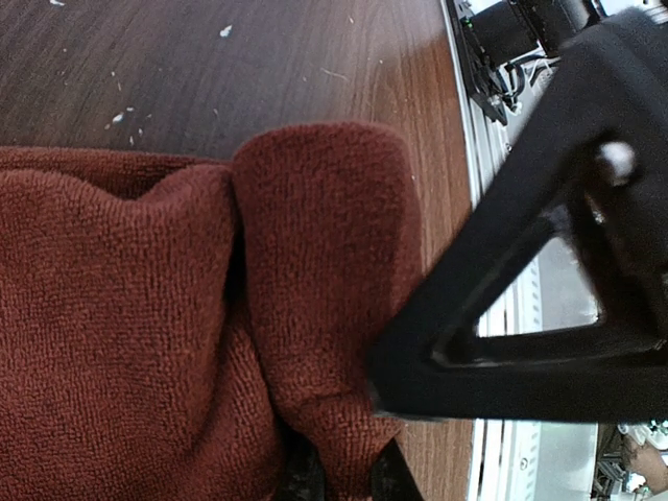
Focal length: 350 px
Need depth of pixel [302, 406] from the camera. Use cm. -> Roughly 7.4 centimeters.
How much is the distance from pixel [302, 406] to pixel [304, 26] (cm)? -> Roughly 16.7 centimeters.
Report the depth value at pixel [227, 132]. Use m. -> Roughly 0.110 meters.
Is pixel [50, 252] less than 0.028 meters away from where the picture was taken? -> No.
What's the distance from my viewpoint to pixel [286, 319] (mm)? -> Roughly 74 millimeters.
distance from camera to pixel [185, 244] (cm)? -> Roughly 6.8 centimeters.
